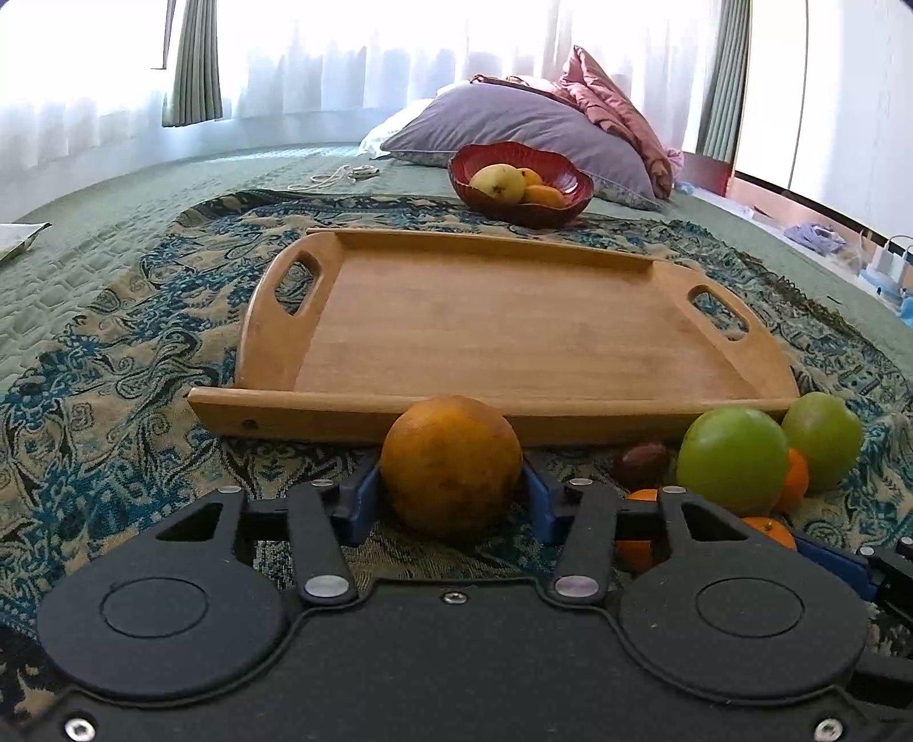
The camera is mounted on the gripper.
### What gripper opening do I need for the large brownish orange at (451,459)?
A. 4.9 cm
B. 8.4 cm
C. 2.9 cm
A

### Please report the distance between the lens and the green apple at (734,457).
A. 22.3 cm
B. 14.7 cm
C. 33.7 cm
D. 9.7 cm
B

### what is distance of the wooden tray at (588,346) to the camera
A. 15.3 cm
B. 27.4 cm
B

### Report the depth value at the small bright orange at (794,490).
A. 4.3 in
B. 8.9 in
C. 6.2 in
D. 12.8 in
C

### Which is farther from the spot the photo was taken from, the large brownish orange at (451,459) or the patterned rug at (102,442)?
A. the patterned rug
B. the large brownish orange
A

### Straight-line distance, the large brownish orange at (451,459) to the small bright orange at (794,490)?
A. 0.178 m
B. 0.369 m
A

